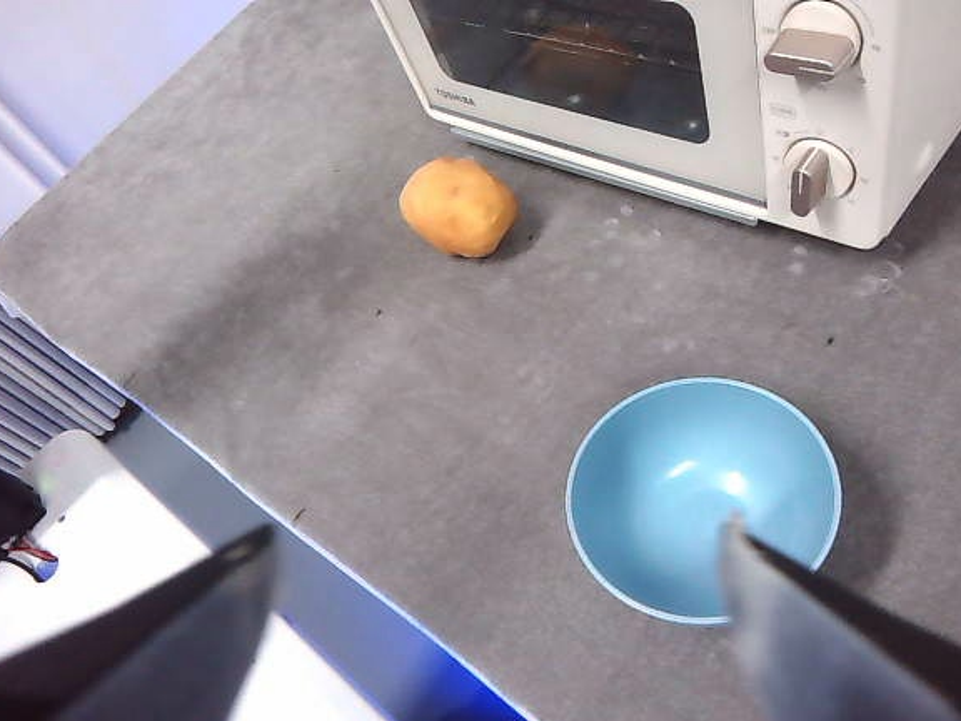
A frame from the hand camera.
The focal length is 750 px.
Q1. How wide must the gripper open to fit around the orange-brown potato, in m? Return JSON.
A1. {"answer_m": 0.081}

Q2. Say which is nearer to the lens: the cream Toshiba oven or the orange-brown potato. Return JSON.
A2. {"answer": "cream Toshiba oven"}

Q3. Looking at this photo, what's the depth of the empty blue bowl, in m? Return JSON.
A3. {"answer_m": 0.397}

